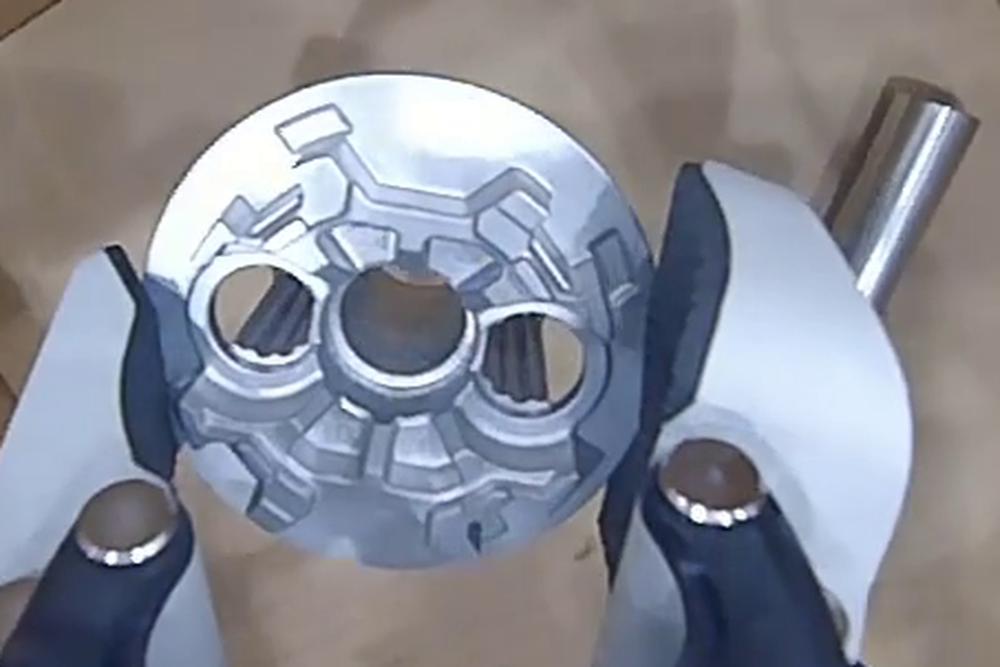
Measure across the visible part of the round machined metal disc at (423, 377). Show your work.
Physical size ≈ 5.6 cm
Edges: (359, 76), (462, 560)
Apparent size = sqrt((462 - 359)^2 + (560 - 76)^2) = 495 px
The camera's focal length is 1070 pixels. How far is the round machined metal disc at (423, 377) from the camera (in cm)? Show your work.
Distance from the camera = focal length * physical size / apparent size = 1070 * 5.6 / 495 = 12.1 cm
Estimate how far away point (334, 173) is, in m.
0.117
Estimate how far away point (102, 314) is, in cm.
11.2
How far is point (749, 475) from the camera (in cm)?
8.7
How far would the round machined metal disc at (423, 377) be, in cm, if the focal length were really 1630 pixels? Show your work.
Distance from the camera = focal length * physical size / apparent size = 1630 * 5.6 / 495 = 18.4 cm
